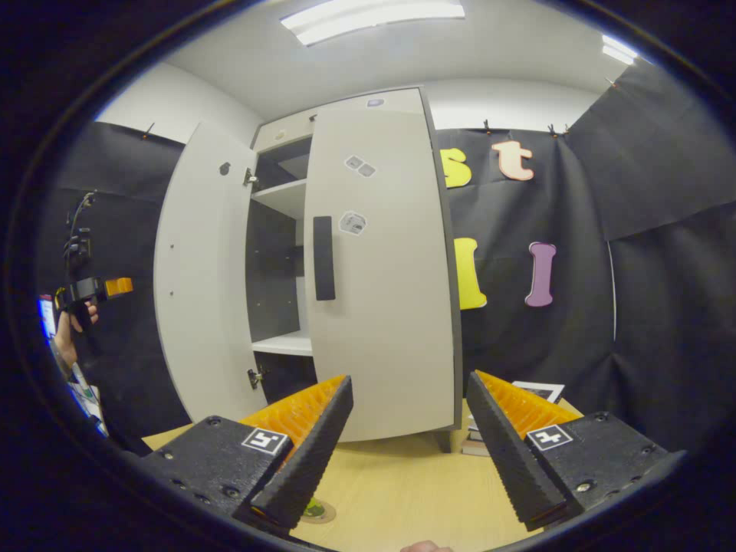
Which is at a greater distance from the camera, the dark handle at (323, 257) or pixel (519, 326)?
pixel (519, 326)
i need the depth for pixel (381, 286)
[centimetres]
42.8 centimetres
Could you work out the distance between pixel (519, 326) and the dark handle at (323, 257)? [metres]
0.823 metres
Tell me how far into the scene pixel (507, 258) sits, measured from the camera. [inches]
32.3 inches
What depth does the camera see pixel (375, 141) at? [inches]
17.3 inches
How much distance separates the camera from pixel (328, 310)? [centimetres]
41.9 centimetres
